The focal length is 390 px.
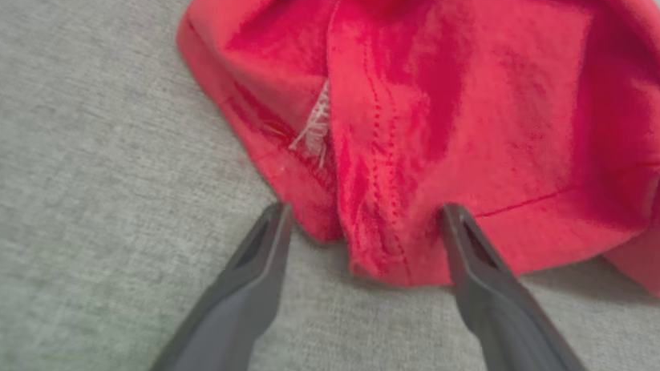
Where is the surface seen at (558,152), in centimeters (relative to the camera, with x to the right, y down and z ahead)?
(6.4, -0.9, 10.4)

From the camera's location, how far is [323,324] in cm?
10.5

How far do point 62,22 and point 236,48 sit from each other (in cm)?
5.9

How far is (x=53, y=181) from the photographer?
0.103m

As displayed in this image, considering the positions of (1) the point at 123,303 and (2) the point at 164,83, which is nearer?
(1) the point at 123,303

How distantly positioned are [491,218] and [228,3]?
0.098 meters

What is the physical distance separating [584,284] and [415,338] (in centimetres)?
8.4

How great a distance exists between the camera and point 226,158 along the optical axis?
0.122 meters

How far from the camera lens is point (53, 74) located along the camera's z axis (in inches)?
4.69

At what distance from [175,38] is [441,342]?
134mm

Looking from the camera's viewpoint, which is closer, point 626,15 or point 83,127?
point 626,15

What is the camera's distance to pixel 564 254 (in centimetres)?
10.8

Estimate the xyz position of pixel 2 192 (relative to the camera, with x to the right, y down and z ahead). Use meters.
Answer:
(-0.075, 0.002, 0.098)

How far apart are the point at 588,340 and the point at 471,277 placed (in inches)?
3.64

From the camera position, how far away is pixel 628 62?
0.311 feet

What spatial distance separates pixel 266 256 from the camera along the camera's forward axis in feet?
0.287

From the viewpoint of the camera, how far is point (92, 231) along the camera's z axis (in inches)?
3.90

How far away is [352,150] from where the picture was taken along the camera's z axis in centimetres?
10.6

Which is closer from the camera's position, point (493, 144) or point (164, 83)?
point (493, 144)

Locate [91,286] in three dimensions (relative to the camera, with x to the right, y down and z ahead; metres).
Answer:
(-0.053, 0.022, 0.093)

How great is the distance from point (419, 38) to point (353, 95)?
0.028m
